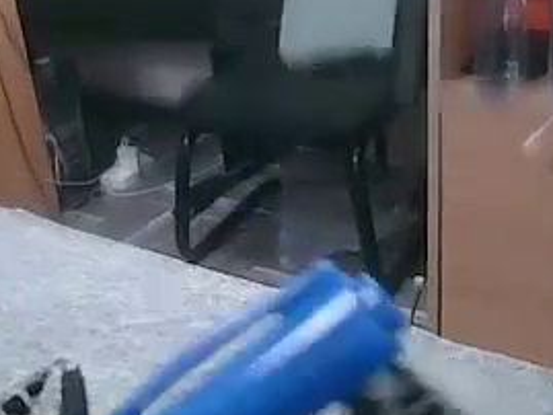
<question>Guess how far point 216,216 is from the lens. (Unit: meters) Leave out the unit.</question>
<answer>1.97</answer>
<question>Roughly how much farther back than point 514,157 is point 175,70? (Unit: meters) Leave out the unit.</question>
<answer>0.90</answer>
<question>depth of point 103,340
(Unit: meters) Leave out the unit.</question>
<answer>0.58</answer>
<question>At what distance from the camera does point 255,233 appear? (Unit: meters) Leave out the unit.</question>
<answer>1.91</answer>
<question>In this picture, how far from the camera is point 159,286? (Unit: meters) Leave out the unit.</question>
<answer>0.64</answer>
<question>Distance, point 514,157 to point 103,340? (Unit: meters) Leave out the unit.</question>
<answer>0.72</answer>
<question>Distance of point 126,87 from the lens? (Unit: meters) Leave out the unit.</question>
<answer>2.13</answer>
